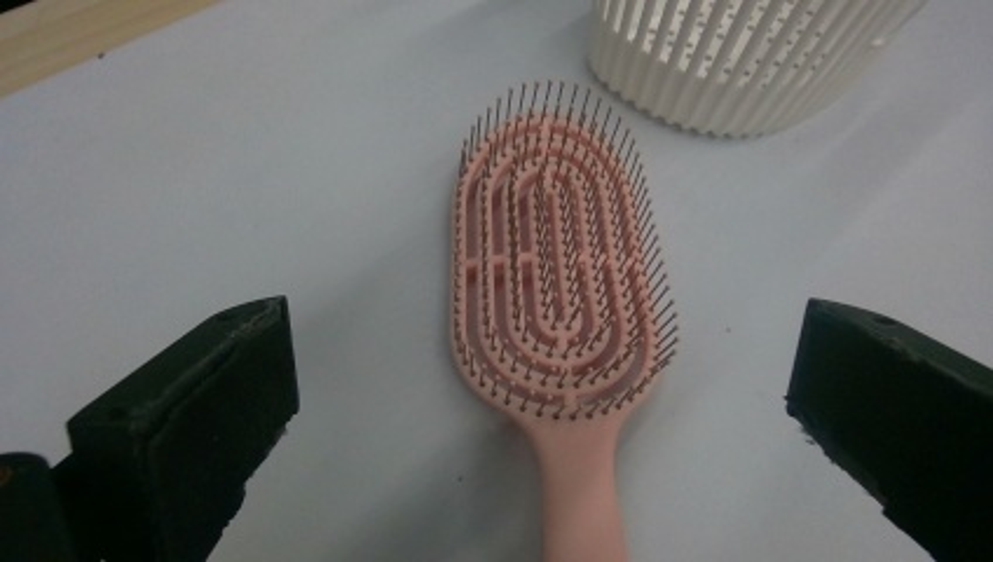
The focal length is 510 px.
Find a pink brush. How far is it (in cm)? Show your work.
Location: (558, 291)
Endpoints: (453, 321), (673, 321)
Span in pixels = 673 − 453 = 220 px
Actual span ≈ 7.9 cm
Depth = focal length × actual span / span in pixels = 510 × 7.9 / 220 = 18.3 cm
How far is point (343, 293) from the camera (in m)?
0.185
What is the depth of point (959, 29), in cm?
26.5
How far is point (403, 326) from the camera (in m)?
0.180
